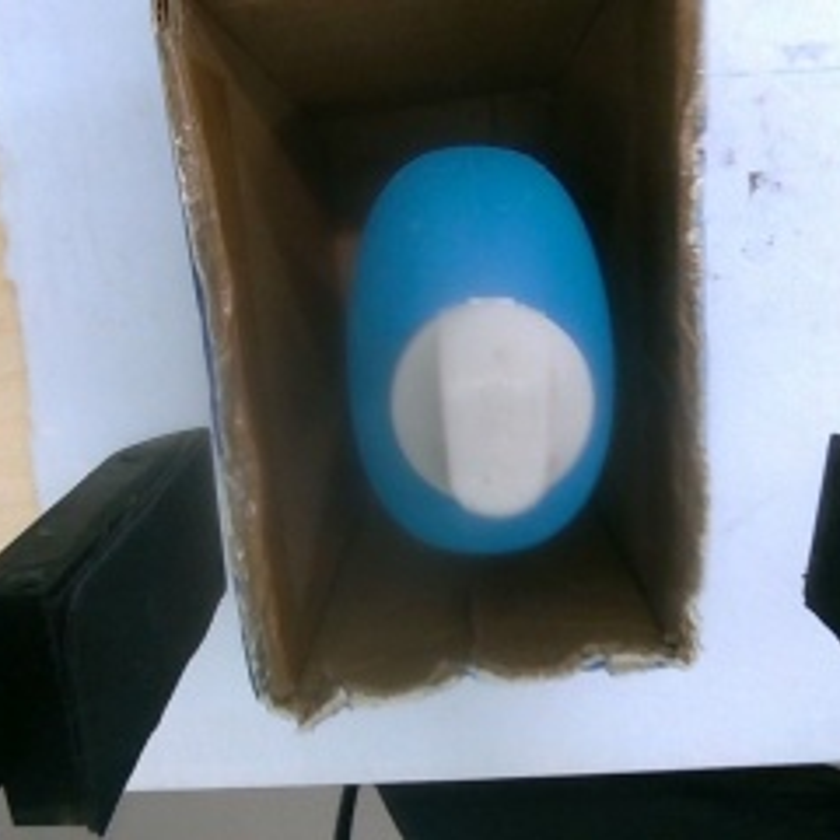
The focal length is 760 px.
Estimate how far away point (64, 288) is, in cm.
32.2
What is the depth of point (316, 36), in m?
0.182
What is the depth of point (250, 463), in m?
0.161
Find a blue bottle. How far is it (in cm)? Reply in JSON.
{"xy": [477, 351], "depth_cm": 11.8}
